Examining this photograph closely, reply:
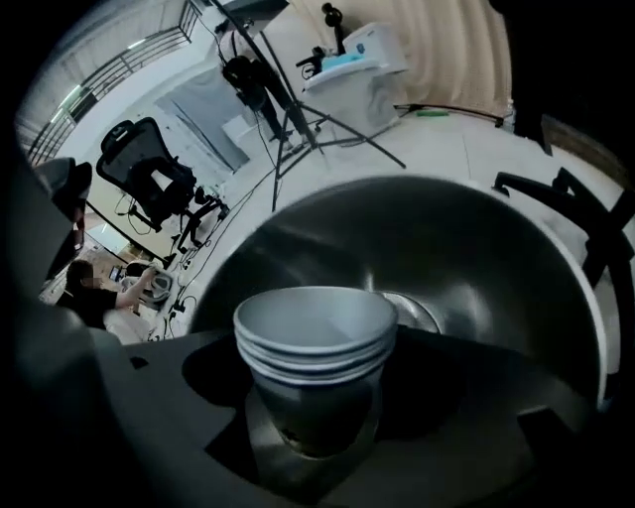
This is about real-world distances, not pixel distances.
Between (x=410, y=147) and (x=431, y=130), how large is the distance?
28.2 centimetres

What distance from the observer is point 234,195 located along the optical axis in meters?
1.366

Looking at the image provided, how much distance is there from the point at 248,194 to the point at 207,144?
196.1 cm

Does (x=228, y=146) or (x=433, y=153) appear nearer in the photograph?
(x=433, y=153)

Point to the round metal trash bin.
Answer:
[476,259]

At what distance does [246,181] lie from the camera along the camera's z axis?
59.07 inches

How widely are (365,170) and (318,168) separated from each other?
33.7 centimetres

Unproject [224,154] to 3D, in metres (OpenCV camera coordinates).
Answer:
(-1.674, -1.742, 2.133)

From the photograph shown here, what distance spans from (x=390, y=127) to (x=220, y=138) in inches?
106.17

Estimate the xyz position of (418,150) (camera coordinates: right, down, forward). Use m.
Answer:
(0.470, -0.481, 0.551)

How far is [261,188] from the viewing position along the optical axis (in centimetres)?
111.1

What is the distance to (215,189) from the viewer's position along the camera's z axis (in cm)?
221.9

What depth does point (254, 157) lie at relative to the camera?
7.300 ft

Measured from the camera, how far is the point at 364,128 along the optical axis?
739mm

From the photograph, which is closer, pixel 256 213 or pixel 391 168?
pixel 391 168

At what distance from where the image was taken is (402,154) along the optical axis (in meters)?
0.580

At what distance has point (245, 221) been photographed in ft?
2.967

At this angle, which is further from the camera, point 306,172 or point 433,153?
point 306,172
